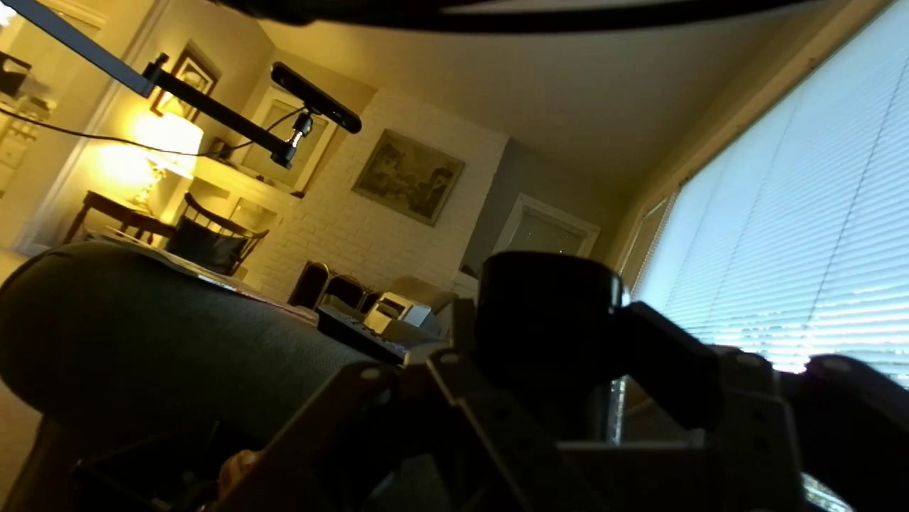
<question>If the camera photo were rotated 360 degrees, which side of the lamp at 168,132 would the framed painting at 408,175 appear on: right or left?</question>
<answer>Right.</answer>
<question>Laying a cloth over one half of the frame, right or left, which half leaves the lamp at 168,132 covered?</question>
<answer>Left.</answer>
